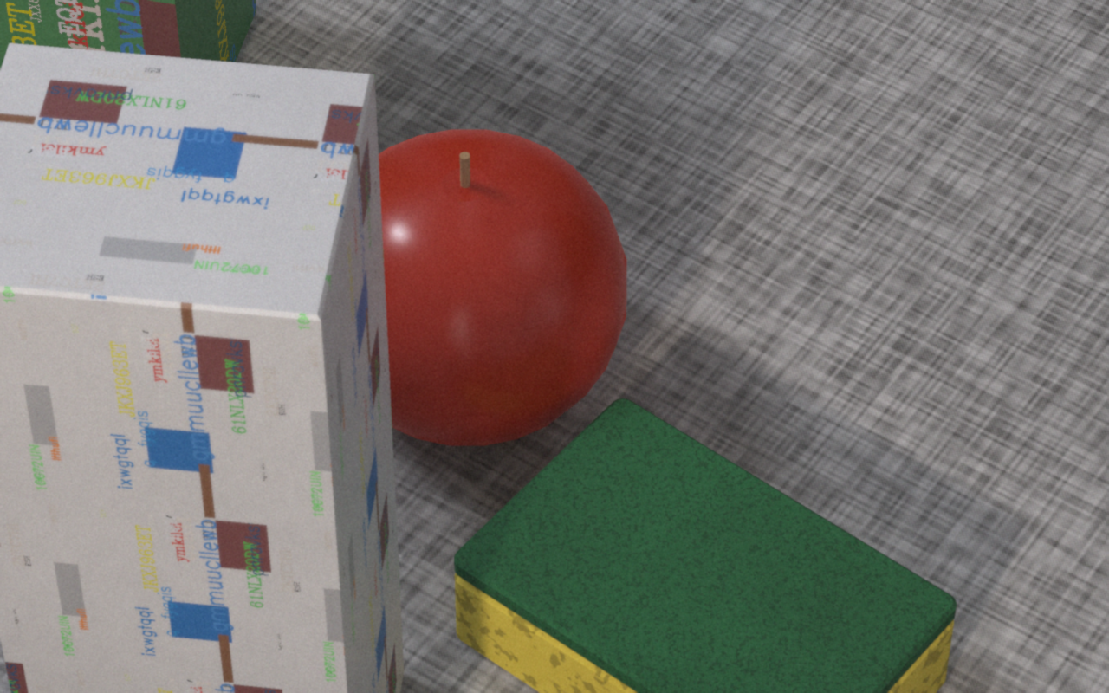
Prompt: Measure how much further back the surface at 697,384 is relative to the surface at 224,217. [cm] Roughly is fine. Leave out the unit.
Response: 24

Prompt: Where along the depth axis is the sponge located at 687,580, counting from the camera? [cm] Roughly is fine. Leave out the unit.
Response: 84

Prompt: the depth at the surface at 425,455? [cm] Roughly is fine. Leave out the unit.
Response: 91

